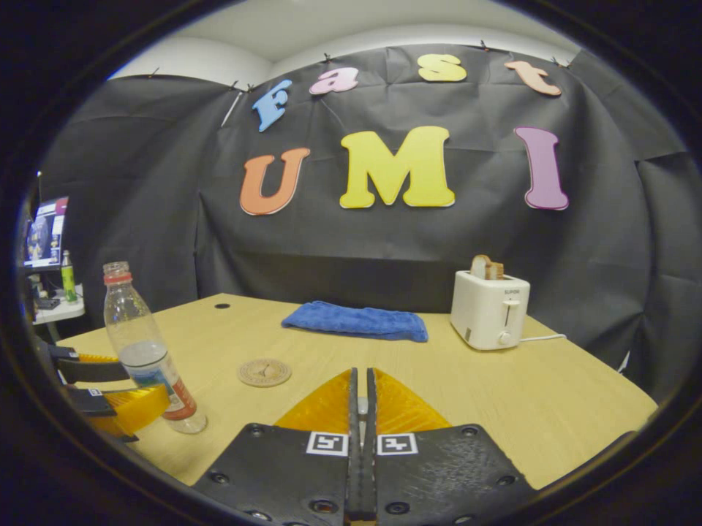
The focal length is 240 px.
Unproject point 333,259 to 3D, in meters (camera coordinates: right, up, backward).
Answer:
(-0.054, 0.012, -0.730)

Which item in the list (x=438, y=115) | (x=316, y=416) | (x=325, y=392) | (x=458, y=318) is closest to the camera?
(x=316, y=416)

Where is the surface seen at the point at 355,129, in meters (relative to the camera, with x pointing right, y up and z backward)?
(0.008, 0.541, -0.705)

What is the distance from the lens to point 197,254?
2.971ft

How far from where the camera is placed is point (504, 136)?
49.8 cm

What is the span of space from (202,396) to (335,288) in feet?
1.805

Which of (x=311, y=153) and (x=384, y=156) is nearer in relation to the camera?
(x=384, y=156)

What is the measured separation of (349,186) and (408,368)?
0.618 m

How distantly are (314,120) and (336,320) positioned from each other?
85.2cm

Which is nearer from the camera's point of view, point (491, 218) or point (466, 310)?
point (466, 310)

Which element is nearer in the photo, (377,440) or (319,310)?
(377,440)

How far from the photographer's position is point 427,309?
0.669 m

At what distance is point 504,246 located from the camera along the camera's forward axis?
0.552 m

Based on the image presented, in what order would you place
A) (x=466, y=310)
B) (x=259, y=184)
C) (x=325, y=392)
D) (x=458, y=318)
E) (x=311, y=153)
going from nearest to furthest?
(x=325, y=392) < (x=466, y=310) < (x=458, y=318) < (x=311, y=153) < (x=259, y=184)

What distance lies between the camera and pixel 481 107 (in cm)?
52.3

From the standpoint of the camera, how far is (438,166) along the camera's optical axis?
0.604 metres

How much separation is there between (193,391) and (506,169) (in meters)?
0.908

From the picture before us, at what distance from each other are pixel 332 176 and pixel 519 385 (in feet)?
2.674

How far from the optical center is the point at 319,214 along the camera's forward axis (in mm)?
750

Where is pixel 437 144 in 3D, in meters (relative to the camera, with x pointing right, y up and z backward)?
(0.260, 0.422, -0.598)

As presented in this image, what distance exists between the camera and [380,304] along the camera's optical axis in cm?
70.9

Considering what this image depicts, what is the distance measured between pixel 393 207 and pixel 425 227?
4.72 inches

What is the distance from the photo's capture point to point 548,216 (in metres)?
0.473
